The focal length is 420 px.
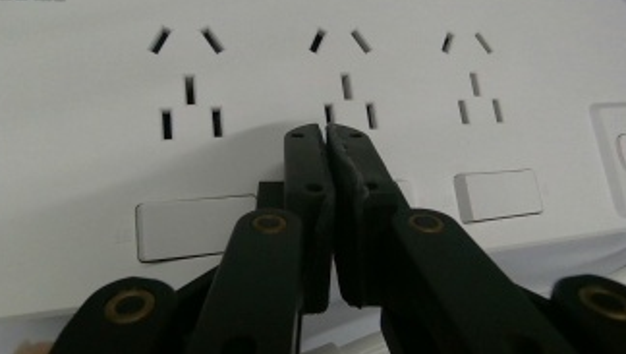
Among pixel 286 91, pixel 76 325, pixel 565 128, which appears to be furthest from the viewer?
pixel 565 128

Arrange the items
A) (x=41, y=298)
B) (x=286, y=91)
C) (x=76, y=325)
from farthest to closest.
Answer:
1. (x=286, y=91)
2. (x=41, y=298)
3. (x=76, y=325)

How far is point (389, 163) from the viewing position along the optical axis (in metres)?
0.118

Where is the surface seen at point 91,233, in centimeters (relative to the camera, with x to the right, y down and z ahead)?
(-5.0, 1.3, 9.3)

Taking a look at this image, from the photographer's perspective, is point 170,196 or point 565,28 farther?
point 565,28

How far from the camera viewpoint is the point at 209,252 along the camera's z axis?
0.326ft

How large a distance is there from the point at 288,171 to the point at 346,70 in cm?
4.9

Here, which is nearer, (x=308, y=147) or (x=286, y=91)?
(x=308, y=147)

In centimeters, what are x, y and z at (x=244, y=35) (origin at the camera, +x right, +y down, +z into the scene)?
(-1.9, -3.8, 11.2)

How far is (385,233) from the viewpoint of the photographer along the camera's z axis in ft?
0.249

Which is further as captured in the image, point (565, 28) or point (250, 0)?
point (565, 28)

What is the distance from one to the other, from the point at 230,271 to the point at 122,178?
50 mm

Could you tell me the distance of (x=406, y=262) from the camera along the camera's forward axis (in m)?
0.068

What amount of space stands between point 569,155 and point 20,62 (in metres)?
0.160

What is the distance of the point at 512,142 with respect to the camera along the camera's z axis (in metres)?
0.132

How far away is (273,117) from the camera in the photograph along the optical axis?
0.362 feet

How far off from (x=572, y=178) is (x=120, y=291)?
0.135 meters

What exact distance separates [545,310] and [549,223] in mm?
78

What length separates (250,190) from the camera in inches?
4.15

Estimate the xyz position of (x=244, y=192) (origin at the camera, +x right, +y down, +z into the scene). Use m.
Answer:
(-0.017, 0.004, 0.105)

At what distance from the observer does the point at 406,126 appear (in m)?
0.122

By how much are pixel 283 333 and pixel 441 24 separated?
0.371ft

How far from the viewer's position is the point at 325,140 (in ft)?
0.319
